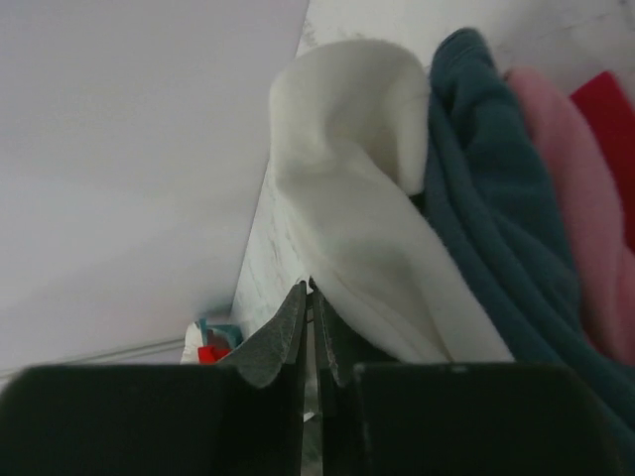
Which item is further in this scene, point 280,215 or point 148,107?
point 280,215

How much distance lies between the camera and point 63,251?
1.740ft

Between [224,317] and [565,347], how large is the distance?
995mm

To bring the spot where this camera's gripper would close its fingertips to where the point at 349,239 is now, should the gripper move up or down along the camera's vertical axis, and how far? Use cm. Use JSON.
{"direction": "up", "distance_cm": 2.1}

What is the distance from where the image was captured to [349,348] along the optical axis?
84 mm

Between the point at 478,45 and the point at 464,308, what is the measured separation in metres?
0.092

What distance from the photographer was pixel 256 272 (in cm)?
62.3

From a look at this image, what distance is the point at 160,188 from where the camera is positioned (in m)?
0.468

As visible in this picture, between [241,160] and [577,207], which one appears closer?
[577,207]

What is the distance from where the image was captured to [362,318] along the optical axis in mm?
87

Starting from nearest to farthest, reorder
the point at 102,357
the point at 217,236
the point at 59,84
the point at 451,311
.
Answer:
the point at 451,311 → the point at 59,84 → the point at 217,236 → the point at 102,357

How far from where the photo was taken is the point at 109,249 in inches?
22.09

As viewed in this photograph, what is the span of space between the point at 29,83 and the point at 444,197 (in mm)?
345

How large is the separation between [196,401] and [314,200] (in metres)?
0.070

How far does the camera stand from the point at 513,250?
10.5 cm

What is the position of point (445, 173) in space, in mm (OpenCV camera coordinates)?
(39, -20, 115)

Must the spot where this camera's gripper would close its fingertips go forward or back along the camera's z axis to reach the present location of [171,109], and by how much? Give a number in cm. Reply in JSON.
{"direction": "forward", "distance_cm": 21.5}

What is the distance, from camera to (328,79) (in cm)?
10.4

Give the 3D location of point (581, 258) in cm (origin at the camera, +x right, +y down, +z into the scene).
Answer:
(7.5, 0.5, 10.8)

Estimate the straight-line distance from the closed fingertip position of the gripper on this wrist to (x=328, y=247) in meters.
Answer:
0.059

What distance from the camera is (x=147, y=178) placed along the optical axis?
44.5 centimetres

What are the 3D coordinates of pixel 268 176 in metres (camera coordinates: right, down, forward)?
(-0.059, -0.078, 0.481)

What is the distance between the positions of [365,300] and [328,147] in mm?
40

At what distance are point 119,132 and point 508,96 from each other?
36.0cm

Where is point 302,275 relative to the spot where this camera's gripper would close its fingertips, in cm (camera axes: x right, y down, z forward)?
(-1.2, 1.7, 25.9)

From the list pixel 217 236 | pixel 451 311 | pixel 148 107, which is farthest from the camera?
pixel 217 236

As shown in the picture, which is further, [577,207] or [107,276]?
[107,276]
